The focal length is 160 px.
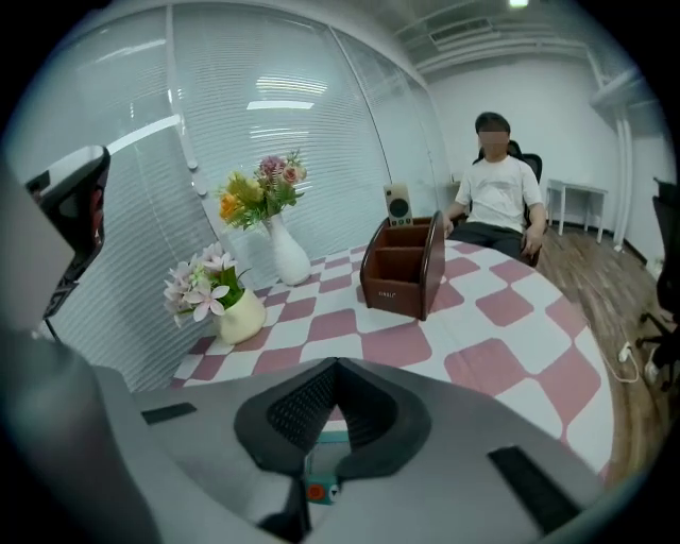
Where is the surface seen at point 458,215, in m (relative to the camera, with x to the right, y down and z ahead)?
(0.790, -0.418, 0.884)

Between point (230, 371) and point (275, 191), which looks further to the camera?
point (275, 191)

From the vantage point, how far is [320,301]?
342 mm

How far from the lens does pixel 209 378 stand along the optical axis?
0.724 feet

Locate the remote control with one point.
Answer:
(320, 468)

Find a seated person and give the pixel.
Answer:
(495, 191)

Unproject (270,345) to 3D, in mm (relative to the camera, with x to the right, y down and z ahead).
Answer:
(-124, 122, 263)

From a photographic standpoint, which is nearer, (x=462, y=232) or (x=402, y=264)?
(x=402, y=264)

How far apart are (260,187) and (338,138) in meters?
0.649

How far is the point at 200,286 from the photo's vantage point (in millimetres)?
226

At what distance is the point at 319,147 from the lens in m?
0.627

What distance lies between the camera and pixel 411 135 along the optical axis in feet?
3.815

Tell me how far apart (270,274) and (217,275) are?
1.108 feet

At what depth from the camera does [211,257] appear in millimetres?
276

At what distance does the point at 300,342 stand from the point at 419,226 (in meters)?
0.271

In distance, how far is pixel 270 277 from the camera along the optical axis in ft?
1.939

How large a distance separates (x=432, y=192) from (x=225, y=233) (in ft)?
6.770

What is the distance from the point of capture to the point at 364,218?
897 mm

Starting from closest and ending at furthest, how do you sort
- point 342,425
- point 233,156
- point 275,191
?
point 342,425 → point 275,191 → point 233,156
